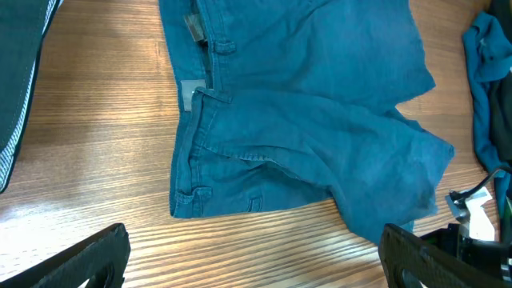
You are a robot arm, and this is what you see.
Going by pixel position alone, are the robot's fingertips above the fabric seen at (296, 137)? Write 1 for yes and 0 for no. 0
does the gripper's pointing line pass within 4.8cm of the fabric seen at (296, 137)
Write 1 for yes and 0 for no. 0
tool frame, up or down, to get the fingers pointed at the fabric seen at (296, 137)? down
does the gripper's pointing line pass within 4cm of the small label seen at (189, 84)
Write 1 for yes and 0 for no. 0
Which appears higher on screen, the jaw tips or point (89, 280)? the jaw tips
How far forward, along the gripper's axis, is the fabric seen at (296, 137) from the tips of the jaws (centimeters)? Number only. 22.5
